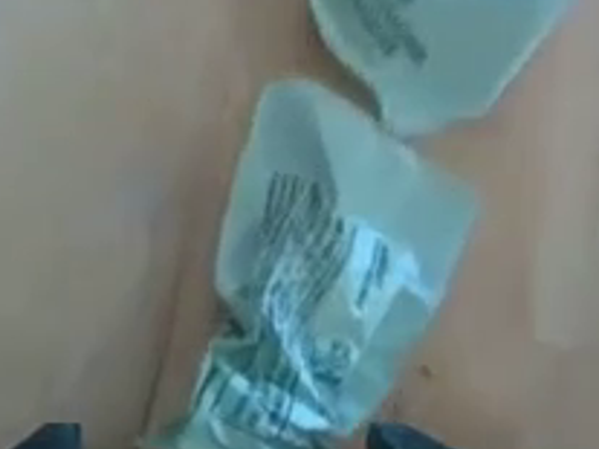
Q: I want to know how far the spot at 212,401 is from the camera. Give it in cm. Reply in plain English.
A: Roughly 9.7 centimeters.
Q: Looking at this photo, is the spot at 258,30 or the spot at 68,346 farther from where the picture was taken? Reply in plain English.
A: The spot at 258,30 lies farther out.
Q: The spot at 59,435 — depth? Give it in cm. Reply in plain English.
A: Depth: 9.7 centimeters.
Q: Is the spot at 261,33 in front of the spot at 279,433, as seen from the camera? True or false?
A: False
